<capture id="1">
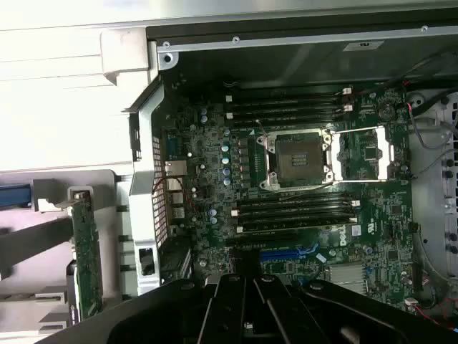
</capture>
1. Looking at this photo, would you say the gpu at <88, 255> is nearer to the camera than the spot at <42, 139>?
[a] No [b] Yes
b
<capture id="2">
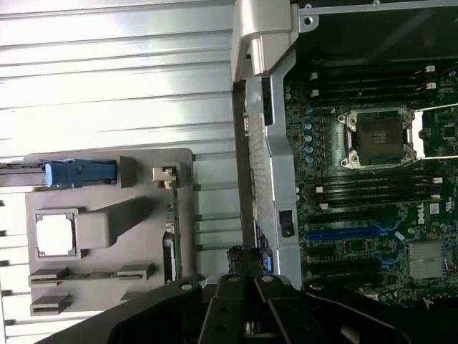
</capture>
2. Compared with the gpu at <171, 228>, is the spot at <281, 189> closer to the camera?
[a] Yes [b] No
a
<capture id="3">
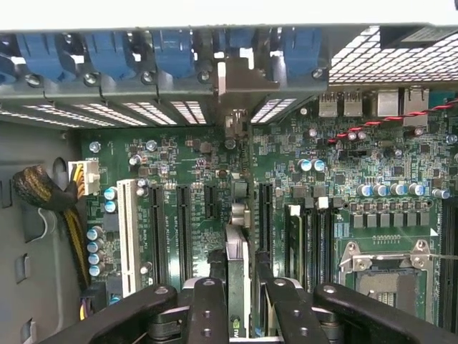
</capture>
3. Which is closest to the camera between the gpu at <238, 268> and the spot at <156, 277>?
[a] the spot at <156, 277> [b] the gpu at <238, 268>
b
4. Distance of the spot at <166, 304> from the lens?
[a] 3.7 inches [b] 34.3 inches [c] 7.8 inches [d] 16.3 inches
a
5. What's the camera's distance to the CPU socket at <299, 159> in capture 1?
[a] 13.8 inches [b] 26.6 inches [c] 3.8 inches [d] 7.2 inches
a
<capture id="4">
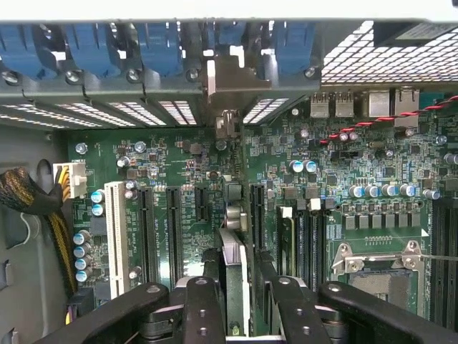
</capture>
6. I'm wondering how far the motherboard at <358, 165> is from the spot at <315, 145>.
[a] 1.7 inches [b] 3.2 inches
a
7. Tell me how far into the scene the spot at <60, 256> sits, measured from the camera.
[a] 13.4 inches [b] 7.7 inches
b
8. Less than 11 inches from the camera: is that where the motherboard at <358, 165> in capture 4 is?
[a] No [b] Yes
b
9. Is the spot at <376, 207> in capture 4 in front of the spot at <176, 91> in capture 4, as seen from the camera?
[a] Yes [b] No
b
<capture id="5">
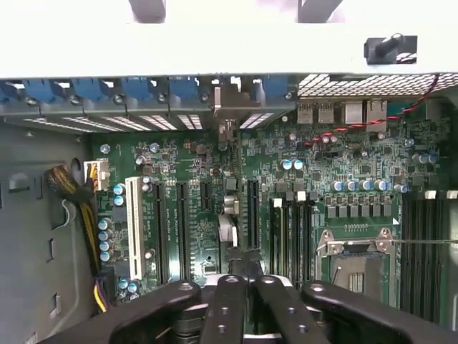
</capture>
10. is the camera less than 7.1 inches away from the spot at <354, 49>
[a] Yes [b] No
a
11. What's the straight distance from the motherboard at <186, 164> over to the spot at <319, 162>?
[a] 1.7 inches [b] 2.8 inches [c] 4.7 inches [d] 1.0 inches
c
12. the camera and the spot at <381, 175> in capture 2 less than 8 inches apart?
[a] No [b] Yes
a
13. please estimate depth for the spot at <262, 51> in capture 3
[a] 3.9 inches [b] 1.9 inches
a
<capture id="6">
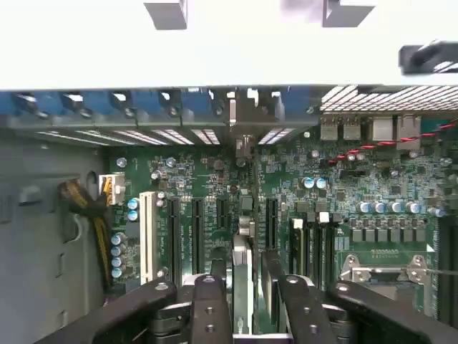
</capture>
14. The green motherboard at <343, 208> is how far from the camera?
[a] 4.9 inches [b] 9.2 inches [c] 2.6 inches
b
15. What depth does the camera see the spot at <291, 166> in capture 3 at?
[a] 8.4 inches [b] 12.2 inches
a
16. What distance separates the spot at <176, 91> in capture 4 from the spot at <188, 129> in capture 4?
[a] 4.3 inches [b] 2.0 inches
a
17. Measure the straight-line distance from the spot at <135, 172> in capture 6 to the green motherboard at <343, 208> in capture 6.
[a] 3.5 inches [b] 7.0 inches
b
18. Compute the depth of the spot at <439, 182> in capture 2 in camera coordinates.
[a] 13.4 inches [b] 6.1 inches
a
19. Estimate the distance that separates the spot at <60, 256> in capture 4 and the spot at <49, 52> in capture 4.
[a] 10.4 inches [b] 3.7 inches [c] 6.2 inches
c
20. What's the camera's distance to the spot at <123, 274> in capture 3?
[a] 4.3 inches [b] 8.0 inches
b
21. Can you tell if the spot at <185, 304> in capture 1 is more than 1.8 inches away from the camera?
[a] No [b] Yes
b
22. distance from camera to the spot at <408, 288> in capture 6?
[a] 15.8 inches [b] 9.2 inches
b
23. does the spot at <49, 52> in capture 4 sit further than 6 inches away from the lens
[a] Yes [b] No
b
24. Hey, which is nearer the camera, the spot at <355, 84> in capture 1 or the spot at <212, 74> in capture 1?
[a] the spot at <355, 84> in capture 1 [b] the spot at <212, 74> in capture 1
b
